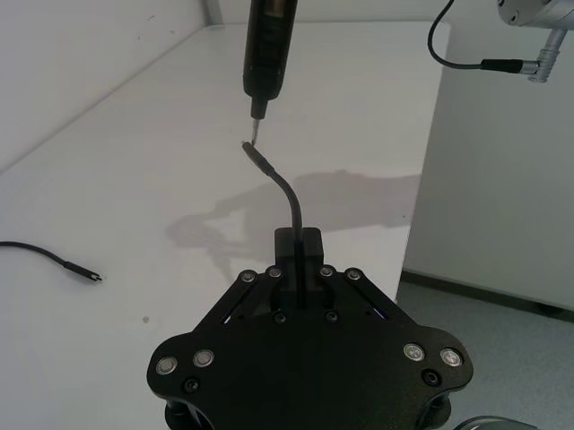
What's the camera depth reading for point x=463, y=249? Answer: 94.9 cm
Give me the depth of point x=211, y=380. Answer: 9.4 cm
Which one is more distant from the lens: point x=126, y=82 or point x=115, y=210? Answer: Point x=126, y=82
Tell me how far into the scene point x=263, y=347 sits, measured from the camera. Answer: 10.3 cm
